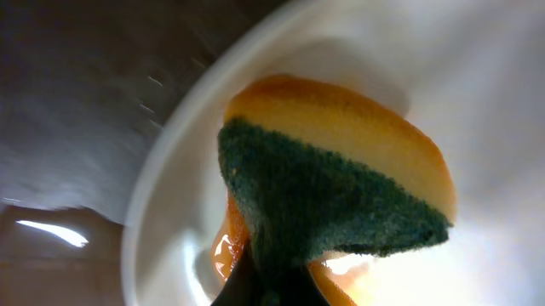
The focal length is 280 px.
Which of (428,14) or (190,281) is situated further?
(190,281)

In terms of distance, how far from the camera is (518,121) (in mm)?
83

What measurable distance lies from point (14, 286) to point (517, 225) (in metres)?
0.19

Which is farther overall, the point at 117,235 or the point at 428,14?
the point at 117,235

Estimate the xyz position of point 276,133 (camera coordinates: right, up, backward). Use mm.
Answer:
(1, 5, -73)

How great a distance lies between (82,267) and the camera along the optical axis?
0.325ft

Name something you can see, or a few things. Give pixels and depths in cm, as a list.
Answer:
- plate [171,213]: 9.1 cm
- sauce [223,247]: 9.8 cm

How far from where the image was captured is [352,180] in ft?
0.24

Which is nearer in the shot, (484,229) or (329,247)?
(329,247)

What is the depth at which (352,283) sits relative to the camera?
107 mm

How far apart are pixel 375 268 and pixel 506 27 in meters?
0.09

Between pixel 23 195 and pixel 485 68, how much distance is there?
0.14 metres

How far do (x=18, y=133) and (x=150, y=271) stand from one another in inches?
2.38

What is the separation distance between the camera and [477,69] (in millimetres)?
76

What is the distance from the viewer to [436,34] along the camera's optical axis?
7.2cm

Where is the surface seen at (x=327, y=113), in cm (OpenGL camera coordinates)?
(1.5, 1.1, -7.6)

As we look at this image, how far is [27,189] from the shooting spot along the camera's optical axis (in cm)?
8.7

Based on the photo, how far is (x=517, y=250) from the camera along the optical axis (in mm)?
104
